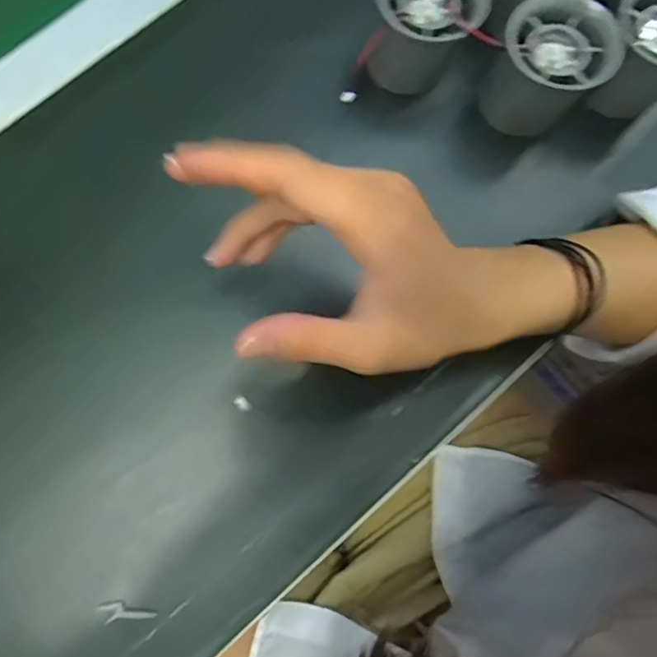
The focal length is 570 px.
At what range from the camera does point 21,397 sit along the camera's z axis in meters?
0.426

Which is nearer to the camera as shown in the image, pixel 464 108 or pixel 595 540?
pixel 595 540

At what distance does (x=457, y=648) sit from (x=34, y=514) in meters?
0.314

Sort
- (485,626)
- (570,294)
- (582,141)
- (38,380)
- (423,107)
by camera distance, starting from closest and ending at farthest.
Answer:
(570,294), (485,626), (423,107), (582,141), (38,380)

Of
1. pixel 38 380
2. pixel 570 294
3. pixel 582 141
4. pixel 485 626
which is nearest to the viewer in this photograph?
pixel 570 294

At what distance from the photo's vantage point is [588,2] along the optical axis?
1.016ft

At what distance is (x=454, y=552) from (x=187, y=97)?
0.378 meters

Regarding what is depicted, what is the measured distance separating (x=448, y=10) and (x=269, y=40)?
0.116 meters

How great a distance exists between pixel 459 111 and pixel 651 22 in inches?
3.91

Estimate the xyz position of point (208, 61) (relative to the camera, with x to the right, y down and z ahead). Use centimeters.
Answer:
(-8.2, -17.9, 37.0)

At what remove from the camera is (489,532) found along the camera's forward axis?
44.5 cm

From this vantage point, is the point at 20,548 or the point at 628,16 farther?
the point at 20,548

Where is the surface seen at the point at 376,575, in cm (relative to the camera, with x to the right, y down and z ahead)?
(3.3, 19.1, 45.3)

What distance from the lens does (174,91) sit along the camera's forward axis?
15.15 inches

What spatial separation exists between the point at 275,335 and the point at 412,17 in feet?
0.678

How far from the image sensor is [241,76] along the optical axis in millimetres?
368

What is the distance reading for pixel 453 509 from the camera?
460mm

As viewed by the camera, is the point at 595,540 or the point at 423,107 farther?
the point at 423,107

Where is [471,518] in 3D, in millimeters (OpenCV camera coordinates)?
(104, 144, 455)

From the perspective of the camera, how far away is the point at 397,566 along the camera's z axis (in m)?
0.451

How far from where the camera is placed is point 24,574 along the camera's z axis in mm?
396

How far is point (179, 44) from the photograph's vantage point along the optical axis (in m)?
0.371

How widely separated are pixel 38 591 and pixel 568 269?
0.408m
